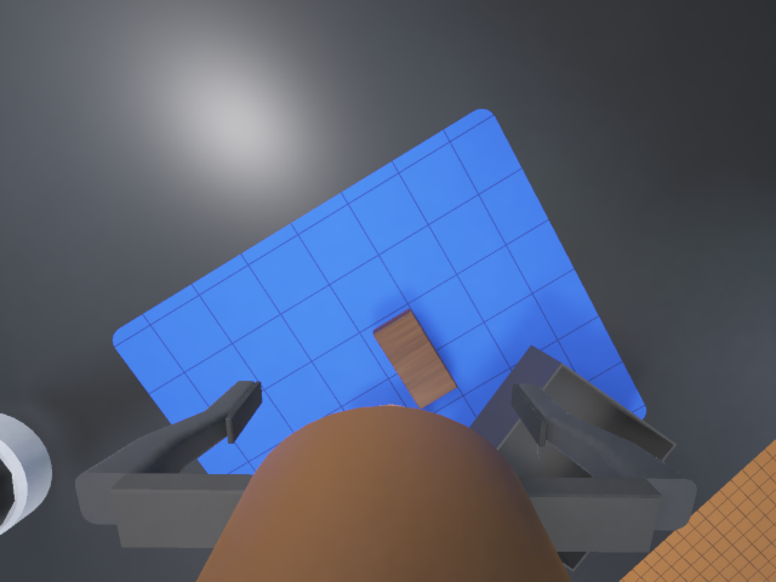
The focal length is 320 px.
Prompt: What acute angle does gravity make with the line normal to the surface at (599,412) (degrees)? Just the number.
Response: 0

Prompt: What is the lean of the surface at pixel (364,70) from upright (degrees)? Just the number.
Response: 90

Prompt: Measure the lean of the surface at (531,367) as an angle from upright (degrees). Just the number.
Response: 0

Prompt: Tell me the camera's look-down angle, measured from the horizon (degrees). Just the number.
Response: 83

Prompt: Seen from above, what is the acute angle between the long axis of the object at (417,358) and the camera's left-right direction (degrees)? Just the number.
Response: 59

